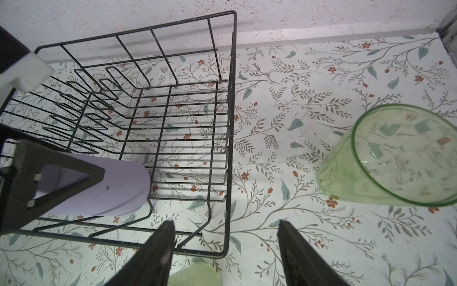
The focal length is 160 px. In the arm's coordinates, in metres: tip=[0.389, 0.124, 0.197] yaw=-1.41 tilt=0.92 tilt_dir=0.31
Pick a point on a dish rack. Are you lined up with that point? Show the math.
Dish rack: pixel (232, 99)
Where the gripper would land if lowered straight down: (247, 223)
Offset right in the image ≈ -0.001 m
Offset up in the image ≈ 0.137 m
Image right, in the arm's axes = (cos(yaw), sin(yaw)) = (cos(-1.41), sin(-1.41)) = (0.160, -0.987)
Image up, in the arm's axes = (-sin(yaw), cos(yaw)) = (0.987, 0.160)
Move = offset right · image right + offset up · image up = -0.001 · (0.160, -0.987) + 0.137 · (0.987, 0.160) = (0.135, 0.023) m
Goal = tip + move = (0.389, 0.124) + (0.135, 0.023) = (0.524, 0.147) m
Distance to move = √(0.135² + 0.023²) = 0.137 m
Lined up (within 0.02 m)? 0.137 ≥ 0.02, so no
